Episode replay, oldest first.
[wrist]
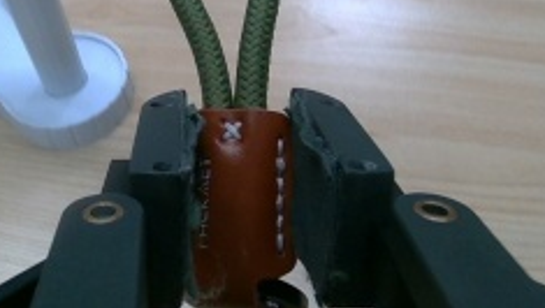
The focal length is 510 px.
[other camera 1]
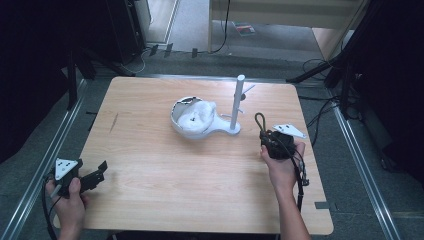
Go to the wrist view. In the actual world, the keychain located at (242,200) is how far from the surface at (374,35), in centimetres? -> 19.2
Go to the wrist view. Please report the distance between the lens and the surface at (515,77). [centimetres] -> 25.3
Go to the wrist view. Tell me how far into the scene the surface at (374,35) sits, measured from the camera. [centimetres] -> 26.2
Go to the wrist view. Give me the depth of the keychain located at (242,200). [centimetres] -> 9.2
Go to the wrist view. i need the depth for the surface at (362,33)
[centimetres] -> 26.3
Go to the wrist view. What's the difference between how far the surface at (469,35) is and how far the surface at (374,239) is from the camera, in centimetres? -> 18.5
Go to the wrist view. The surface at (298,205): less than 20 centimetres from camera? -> Yes.
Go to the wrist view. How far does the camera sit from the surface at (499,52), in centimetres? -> 26.2
